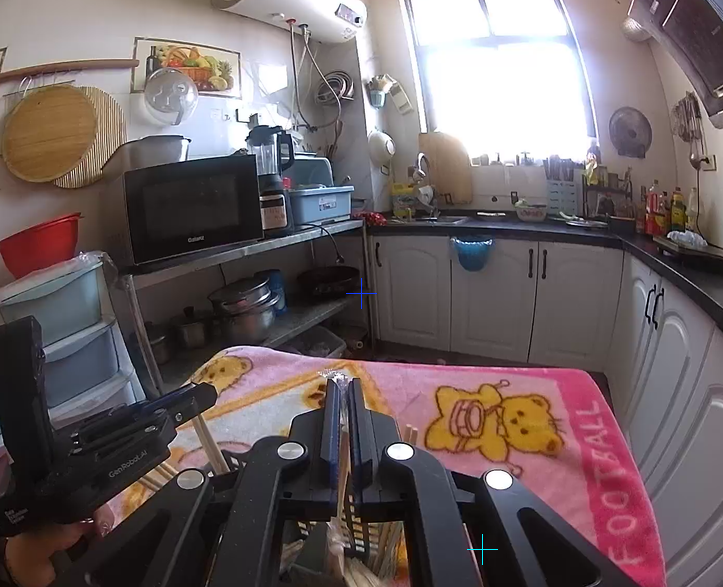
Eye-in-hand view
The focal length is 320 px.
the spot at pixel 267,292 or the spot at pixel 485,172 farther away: The spot at pixel 485,172.
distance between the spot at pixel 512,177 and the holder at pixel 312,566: 197 cm.
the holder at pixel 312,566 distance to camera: 15 cm.
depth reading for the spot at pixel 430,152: 181 cm.
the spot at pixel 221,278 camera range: 131 cm.
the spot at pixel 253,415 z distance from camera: 48 cm.
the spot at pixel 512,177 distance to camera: 165 cm.
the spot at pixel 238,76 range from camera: 122 cm.
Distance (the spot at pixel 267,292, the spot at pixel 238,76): 111 cm.
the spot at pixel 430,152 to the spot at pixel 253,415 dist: 181 cm.
